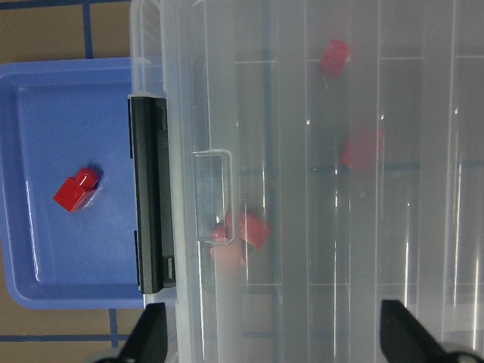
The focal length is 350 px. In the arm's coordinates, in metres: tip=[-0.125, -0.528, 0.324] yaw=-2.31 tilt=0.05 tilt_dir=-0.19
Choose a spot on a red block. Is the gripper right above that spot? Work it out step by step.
Red block: at (75, 190)
Going straight down, the gripper lands at: (261, 208)
Offset right in the picture ≈ -0.243 m
Offset up in the picture ≈ 0.031 m
Picture right, in the arm's axes = (cos(yaw), sin(yaw)) = (cos(-2.31), sin(-2.31)) = (-0.674, -0.739)
Picture up, in the arm's axes = (-sin(yaw), cos(yaw)) = (0.739, -0.674)
Move = offset right · picture right + offset up · picture up = -0.243 · (-0.674, -0.739) + 0.031 · (0.739, -0.674) = (0.187, 0.159) m
Target = tip + move = (-0.125, -0.528) + (0.187, 0.159) = (0.062, -0.369) m
Length of the move = √(0.187² + 0.159²) = 0.245 m
Lined up (within 0.02 m)? 0.245 ≥ 0.02, so no
